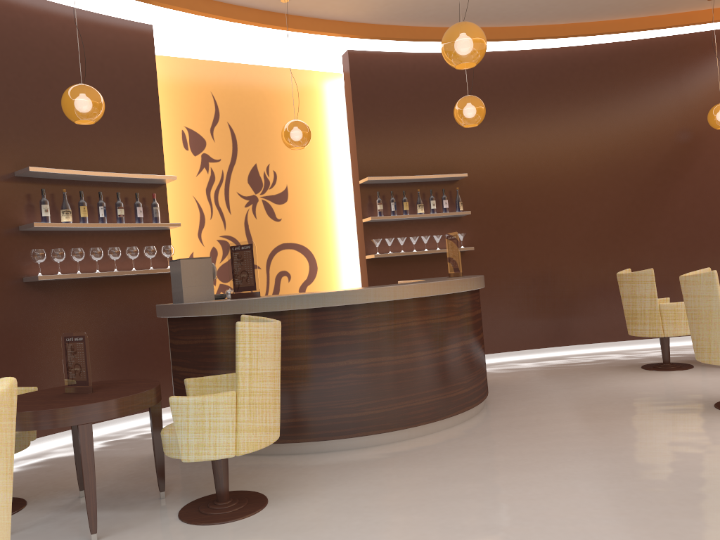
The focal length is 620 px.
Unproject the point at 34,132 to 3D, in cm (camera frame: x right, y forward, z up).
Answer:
(-273, 523, 115)

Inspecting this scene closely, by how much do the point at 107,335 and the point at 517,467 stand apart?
3772 mm

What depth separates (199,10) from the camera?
237 inches

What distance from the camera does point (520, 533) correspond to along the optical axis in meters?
2.75

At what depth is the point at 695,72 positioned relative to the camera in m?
7.64

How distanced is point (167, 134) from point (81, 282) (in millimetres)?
2165

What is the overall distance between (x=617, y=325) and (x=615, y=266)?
74 cm

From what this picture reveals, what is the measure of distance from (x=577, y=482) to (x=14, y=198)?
466cm

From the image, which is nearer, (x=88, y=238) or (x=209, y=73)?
(x=88, y=238)

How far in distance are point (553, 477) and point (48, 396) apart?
2.80 m

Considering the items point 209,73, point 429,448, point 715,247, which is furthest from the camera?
point 715,247

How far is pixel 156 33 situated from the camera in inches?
255

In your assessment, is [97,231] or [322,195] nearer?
[97,231]

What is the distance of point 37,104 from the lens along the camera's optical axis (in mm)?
5269

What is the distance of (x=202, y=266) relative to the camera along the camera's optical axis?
485 centimetres

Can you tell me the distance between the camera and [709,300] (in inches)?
170

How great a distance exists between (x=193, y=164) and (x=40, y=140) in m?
1.93

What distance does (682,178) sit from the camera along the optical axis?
765 cm

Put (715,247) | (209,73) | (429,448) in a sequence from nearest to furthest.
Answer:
(429,448) → (209,73) → (715,247)

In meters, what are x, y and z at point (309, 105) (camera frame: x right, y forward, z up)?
(-0.63, 7.76, 2.05)

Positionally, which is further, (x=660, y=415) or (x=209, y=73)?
(x=209, y=73)

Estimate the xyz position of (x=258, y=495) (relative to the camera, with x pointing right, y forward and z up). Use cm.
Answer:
(-57, 351, -127)

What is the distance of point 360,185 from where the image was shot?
719 centimetres
